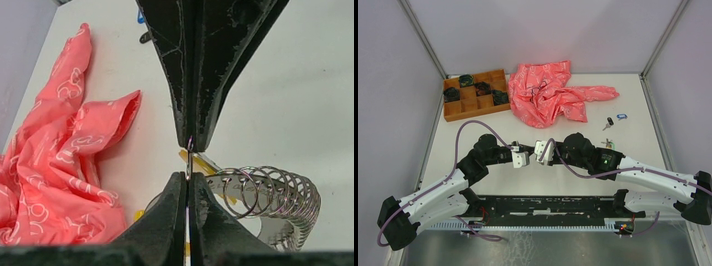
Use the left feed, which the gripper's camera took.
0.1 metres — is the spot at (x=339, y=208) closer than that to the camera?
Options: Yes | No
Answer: No
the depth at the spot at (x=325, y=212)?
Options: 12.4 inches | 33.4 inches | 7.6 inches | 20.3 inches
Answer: 12.4 inches
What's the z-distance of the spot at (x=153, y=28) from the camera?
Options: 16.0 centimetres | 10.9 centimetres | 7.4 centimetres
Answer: 10.9 centimetres
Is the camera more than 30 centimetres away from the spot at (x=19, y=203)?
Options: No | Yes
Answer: Yes
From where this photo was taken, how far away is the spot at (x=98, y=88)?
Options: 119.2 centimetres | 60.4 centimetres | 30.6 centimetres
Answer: 60.4 centimetres
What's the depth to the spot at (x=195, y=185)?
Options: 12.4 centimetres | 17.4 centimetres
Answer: 12.4 centimetres
